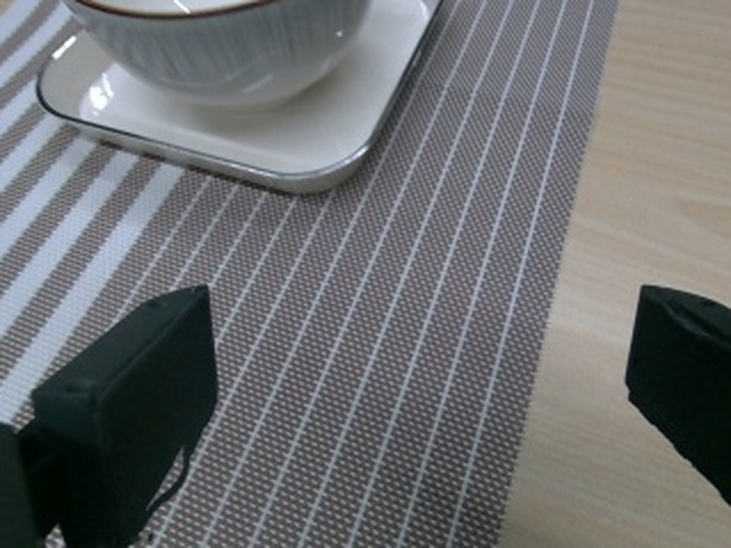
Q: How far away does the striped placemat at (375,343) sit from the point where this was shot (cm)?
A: The depth is 16 cm.
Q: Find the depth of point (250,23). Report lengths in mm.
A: That's 148 mm.
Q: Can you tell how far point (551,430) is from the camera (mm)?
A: Around 146 mm.
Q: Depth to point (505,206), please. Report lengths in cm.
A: Its depth is about 19 cm.
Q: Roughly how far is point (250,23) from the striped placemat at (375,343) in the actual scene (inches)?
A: approx 4 in
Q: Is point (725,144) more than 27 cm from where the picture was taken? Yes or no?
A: No
